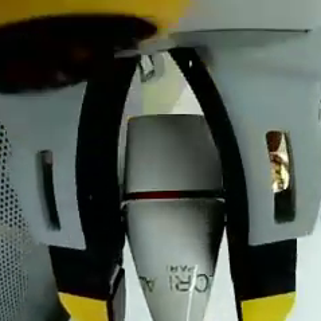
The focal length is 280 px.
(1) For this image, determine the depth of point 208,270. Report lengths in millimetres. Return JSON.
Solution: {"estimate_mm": 96}
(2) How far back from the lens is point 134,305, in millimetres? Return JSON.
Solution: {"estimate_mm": 216}
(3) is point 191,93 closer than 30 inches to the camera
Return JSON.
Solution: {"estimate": true}
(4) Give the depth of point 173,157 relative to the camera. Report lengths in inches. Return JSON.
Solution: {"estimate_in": 4.3}
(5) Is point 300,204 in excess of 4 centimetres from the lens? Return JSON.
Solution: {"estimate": true}
